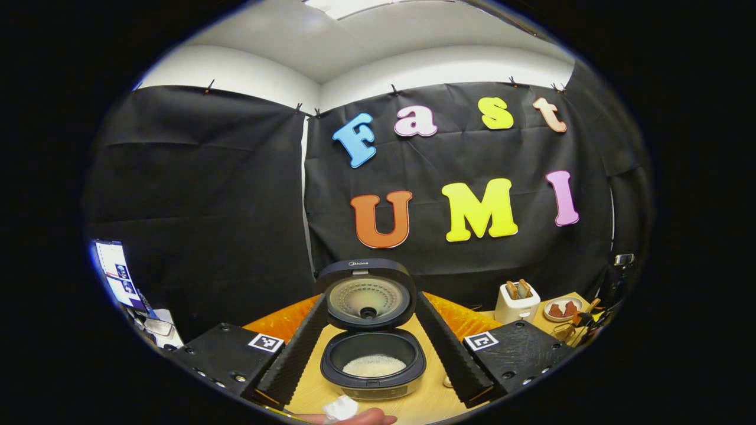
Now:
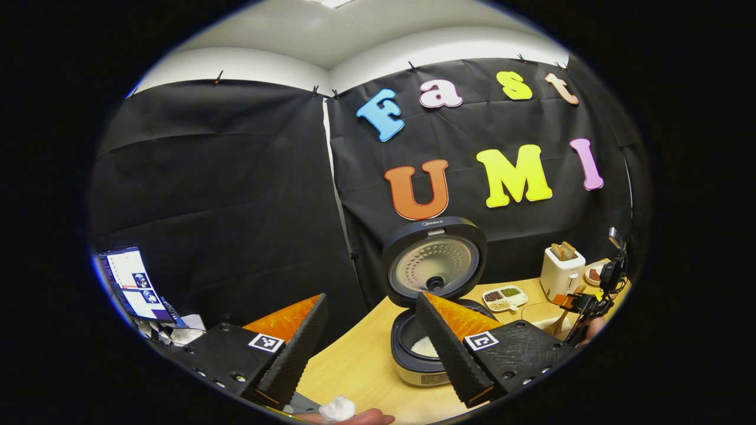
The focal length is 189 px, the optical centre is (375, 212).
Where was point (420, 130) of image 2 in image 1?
[390, 159]
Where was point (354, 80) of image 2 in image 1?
[340, 99]
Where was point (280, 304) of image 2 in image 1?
[243, 313]
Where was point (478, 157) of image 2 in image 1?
[443, 190]
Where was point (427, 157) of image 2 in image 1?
[393, 188]
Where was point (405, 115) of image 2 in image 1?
[378, 143]
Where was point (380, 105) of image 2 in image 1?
[356, 130]
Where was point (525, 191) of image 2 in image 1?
[488, 227]
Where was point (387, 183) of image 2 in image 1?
[352, 210]
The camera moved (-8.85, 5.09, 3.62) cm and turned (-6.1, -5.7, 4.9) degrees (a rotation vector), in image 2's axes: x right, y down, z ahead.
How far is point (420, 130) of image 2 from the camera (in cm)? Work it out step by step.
In image 1: (390, 159)
Lens distortion: too large to triangulate
Depth ≈ 84.8 cm
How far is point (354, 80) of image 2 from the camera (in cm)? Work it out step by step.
In image 1: (340, 99)
Lens distortion: too large to triangulate
Depth ≈ 121.9 cm
